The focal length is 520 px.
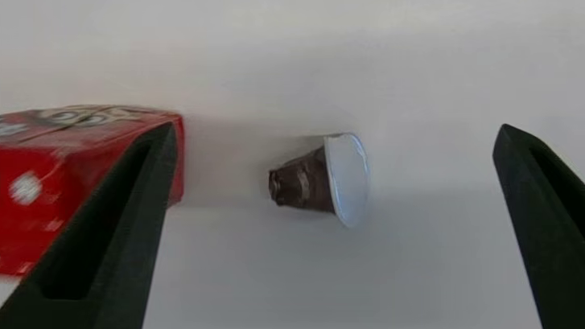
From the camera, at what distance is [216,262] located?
0.680 feet

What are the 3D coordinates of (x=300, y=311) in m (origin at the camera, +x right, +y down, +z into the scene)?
(0.003, 0.059, 0.207)

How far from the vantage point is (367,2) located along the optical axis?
19.3 cm

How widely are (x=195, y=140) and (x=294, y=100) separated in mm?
41

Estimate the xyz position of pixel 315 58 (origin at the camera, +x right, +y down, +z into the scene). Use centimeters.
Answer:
(0.9, -4.0, 19.6)

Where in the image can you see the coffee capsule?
(319, 180)

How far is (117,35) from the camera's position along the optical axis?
7.70 inches

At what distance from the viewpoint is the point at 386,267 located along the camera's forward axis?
0.204 meters

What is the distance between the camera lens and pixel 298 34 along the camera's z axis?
0.195 meters

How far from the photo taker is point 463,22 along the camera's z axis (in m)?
0.191

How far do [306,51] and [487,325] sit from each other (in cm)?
12.7

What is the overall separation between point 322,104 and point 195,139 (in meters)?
0.050

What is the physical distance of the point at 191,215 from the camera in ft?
0.673

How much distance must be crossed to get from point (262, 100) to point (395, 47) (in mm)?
53

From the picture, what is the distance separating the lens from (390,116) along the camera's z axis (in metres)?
0.196
